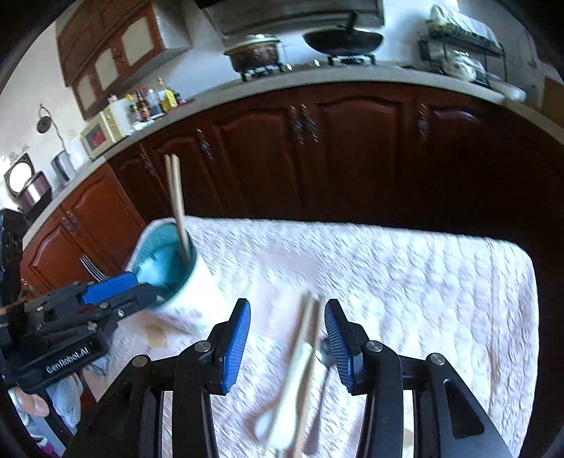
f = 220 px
| the spot at <241, 211> camera distance | 105.0 centimetres |
| the spot at <182, 96> camera range | 107.8 centimetres |
| distance from the spot at <182, 96> to the spot at <241, 211> | 98.0 centimetres |
| depth excess of the spot at <206, 178> over the spot at <302, 166> | 13.7 centimetres |
| the spot at <249, 106> depth | 64.2 centimetres |
| depth reading for the spot at <273, 140> | 73.5 centimetres |
| lens-to-spot at <281, 146> distance | 74.7 centimetres |
